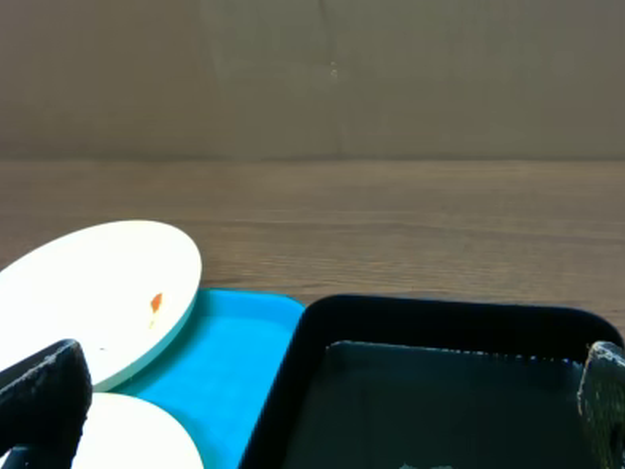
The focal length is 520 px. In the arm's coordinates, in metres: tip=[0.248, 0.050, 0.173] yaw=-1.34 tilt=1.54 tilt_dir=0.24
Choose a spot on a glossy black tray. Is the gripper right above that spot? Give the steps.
Glossy black tray: at (447, 318)
Going straight down, the gripper lands: below the picture
Error right in the picture ≈ 0.056 m
Error up in the picture ≈ 0.185 m
Picture right, in the arm's axes = (cos(yaw), sin(yaw)) = (cos(-1.34), sin(-1.34)) = (0.229, -0.973)
Picture up, in the arm's axes = (-sin(yaw), cos(yaw)) = (0.973, 0.229)
Move = error right × picture right + error up × picture up = 0.056 × (0.229, -0.973) + 0.185 × (0.973, 0.229) = (0.193, -0.012) m
Target = tip + move = (0.248, 0.050) + (0.193, -0.012) = (0.441, 0.038) m
Distance to move = √(0.193² + (-0.012)²) = 0.193 m
Lined up (within 0.02 m)? 0.193 ≥ 0.02, so no
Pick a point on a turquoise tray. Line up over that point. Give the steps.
Turquoise tray: at (240, 326)
Going straight down, the gripper lands: below the picture
Error right in the picture ≈ -0.090 m
Error up in the picture ≈ 0.225 m
Picture right, in the arm's axes = (cos(yaw), sin(yaw)) = (cos(-1.34), sin(-1.34)) = (0.229, -0.973)
Picture up, in the arm's axes = (-sin(yaw), cos(yaw)) = (0.973, 0.229)
Move = error right × picture right + error up × picture up = -0.090 × (0.229, -0.973) + 0.225 × (0.973, 0.229) = (0.198, 0.139) m
Target = tip + move = (0.248, 0.050) + (0.198, 0.139) = (0.446, 0.189) m
Distance to move = √(0.198² + 0.139²) = 0.242 m
Lined up to begin with (within 0.02 m)? 0.242 ≥ 0.02, so no
